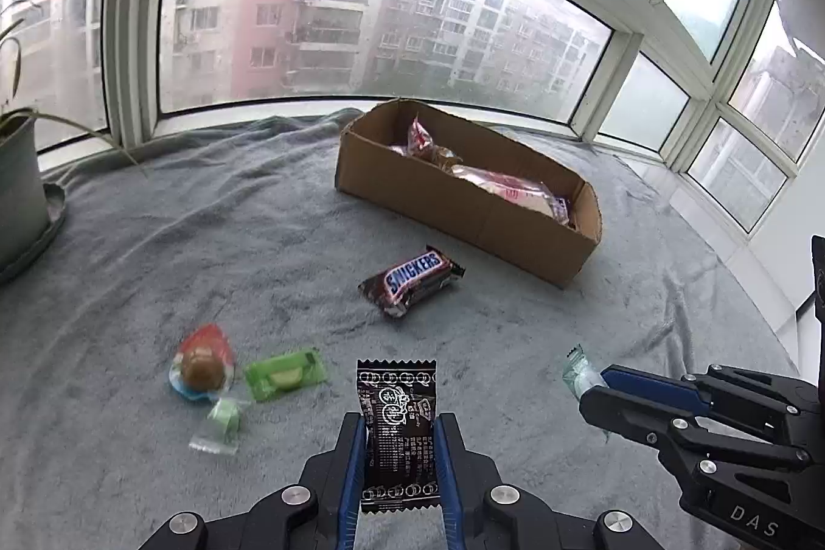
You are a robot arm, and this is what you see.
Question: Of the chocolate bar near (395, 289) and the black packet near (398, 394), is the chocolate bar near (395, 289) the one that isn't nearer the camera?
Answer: yes

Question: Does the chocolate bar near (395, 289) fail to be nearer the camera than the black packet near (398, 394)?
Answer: yes

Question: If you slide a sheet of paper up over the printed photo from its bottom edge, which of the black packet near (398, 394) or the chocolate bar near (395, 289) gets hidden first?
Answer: the black packet

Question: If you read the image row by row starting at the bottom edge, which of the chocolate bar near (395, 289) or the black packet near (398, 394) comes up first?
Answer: the black packet

